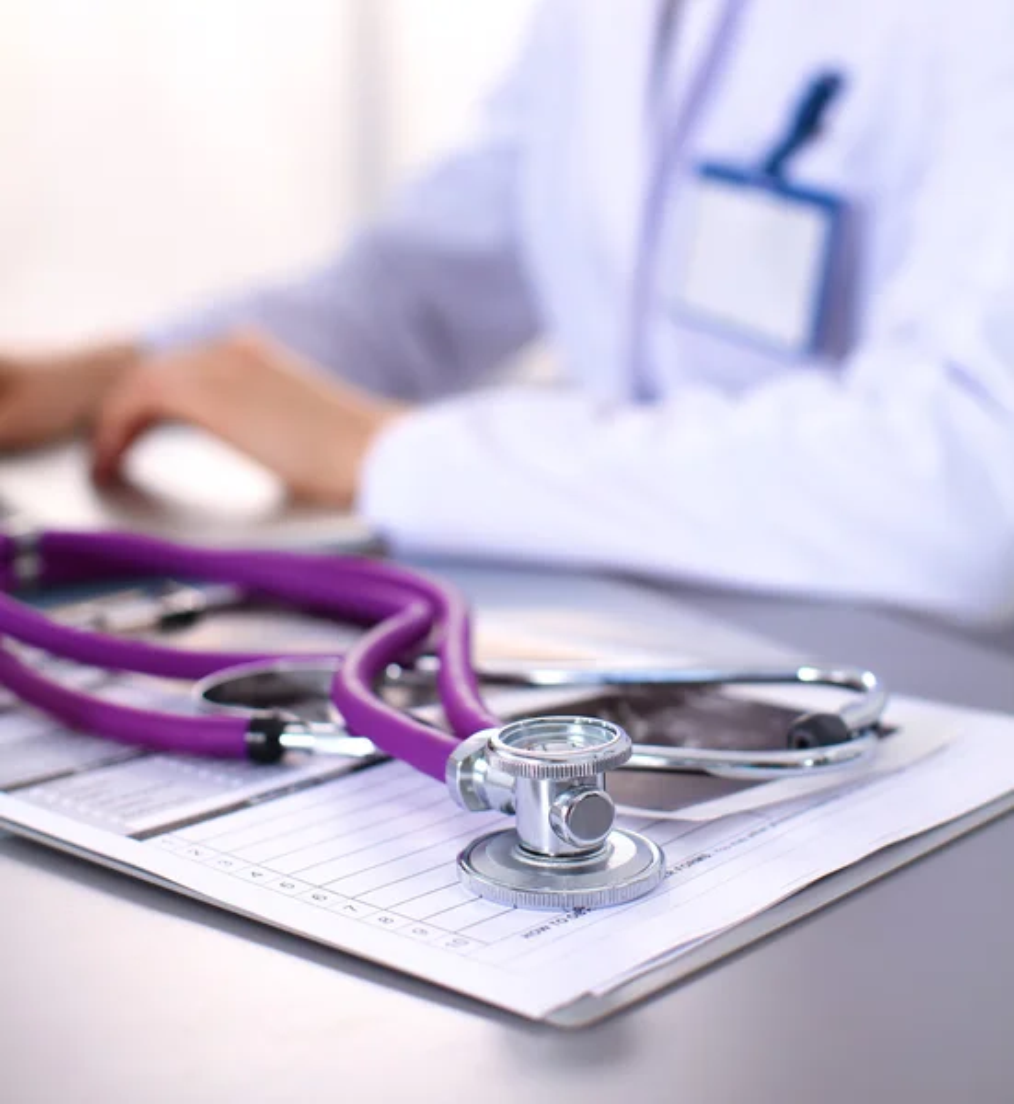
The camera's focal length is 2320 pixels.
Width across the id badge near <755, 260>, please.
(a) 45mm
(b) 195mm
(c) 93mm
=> c
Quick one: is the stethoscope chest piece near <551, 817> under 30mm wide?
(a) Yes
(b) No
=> b
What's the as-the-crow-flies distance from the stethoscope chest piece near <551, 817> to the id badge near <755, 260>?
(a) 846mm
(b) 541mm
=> b
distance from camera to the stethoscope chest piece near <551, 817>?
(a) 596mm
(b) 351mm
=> a
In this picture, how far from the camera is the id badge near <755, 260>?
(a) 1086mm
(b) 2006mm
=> a
